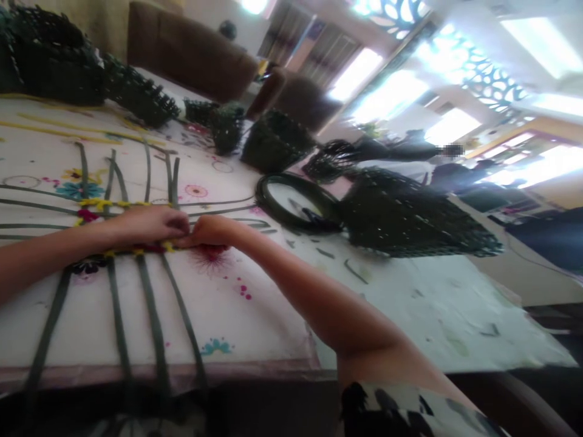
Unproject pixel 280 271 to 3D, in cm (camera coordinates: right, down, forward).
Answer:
(-1.4, 8.3, 23.2)

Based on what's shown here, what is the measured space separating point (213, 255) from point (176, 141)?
48.4 cm

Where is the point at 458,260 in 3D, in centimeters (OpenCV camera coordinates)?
(62.8, 22.6, 99.3)

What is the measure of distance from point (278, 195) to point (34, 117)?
60.5cm

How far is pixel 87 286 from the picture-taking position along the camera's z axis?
0.157 meters

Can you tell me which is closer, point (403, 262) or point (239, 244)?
point (239, 244)

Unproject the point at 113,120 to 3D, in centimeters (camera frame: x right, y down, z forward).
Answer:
(-45.5, -34.8, 38.9)

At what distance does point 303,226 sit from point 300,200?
5.59 inches

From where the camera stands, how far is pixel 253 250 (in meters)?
0.236

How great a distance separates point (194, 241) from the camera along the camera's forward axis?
0.861 ft

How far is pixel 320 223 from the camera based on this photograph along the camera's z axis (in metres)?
0.546

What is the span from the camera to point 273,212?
0.473 meters

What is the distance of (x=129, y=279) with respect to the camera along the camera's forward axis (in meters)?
0.191

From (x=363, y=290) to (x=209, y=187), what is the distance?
0.452 meters

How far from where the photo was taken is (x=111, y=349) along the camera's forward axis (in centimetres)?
13.9

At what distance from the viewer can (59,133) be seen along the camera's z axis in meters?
0.266

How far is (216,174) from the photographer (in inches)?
18.58

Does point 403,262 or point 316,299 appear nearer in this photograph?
point 316,299

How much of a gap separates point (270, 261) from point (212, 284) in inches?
4.40

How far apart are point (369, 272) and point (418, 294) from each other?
15.5cm
